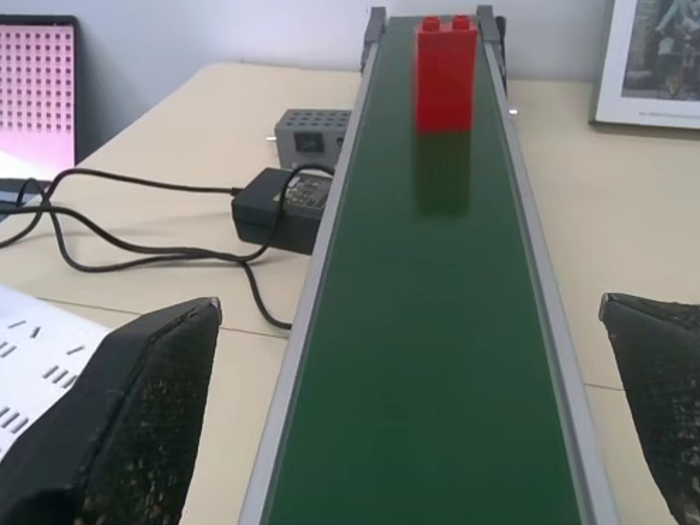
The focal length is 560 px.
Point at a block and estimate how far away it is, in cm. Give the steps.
Location: (444, 45)
Edge pixels: (440, 130), (447, 23)
Apparent size = sqrt((447 - 440)^2 + (130 - 23)^2) = 107 px
Real size: about 6.1 cm
Distance from the camera = focal length * real size / apparent size = 560 * 6.1 / 107 = 31.9 cm
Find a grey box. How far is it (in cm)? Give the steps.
Location: (308, 133)
Edge pixels: (312, 109), (312, 162)
Apparent size = 162 - 109 = 53 px
Real size: about 4.5 cm
Distance from the camera = focal length * real size / apparent size = 560 * 4.5 / 53 = 47.5 cm
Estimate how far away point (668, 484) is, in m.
0.08
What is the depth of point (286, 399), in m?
0.18
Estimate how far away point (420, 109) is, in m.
0.33
